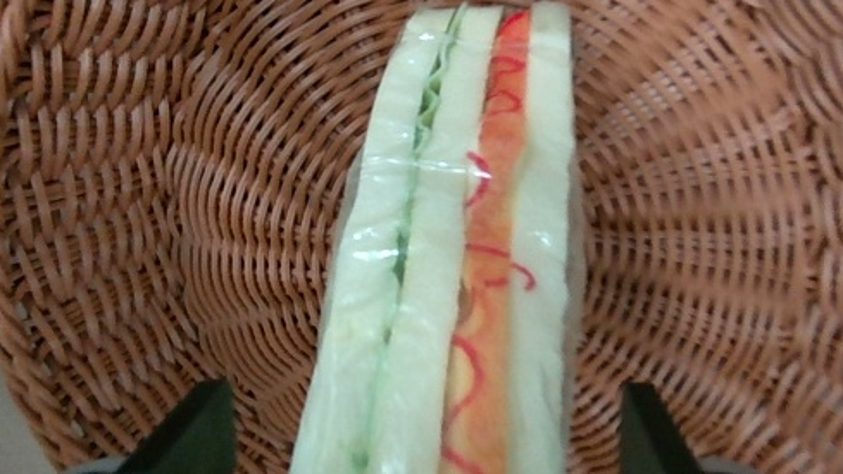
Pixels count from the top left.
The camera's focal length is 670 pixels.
The sandwich seen at (459,326) sideways from the fingers: how far? Tell me briefly.
=> 0.7cm right, roughly.
How far back from the lens is the sandwich seen at (459,326)? Tell me briefly.
=> Roughly 13.2cm.
